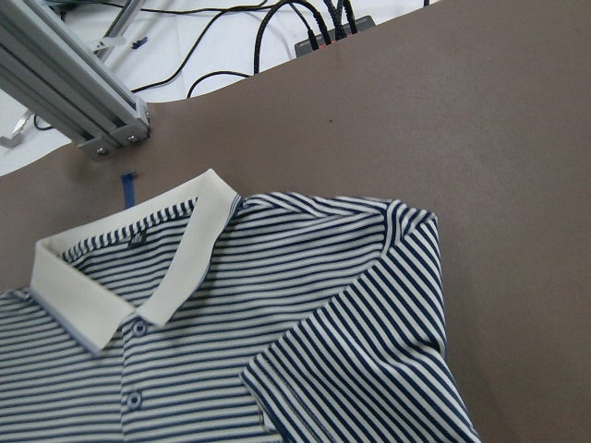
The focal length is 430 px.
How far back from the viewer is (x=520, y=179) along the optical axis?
0.923 ft

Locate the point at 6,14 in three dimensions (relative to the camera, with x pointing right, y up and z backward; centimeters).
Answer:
(-17.9, 12.8, -26.2)

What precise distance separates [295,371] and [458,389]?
0.320 ft

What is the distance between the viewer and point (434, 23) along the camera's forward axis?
1.146 feet

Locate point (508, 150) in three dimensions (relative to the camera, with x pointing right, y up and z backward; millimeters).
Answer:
(144, 47, -291)

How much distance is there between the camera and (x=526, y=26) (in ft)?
1.061

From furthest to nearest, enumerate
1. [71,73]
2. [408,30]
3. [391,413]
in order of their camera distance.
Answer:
1. [408,30]
2. [71,73]
3. [391,413]

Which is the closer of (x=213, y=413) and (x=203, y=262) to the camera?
(x=213, y=413)

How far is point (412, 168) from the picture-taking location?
1.009 ft

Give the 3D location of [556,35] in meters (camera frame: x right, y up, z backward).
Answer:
(0.191, 0.136, -0.313)

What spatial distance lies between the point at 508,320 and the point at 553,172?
0.103 meters

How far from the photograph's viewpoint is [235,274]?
1.021ft

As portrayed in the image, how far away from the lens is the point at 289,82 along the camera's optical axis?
37.0cm

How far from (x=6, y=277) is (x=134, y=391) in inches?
7.10

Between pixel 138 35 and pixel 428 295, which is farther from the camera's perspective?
pixel 138 35

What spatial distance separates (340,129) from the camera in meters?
0.337

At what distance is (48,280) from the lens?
345 mm

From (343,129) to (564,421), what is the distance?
0.235m

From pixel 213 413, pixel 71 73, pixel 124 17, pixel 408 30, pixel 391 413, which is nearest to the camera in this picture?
pixel 391 413

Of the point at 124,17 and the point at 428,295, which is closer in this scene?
the point at 428,295

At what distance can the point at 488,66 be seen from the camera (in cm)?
32.0

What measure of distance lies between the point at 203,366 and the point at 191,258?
7.7 centimetres

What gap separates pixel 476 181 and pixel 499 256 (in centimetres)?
5.4
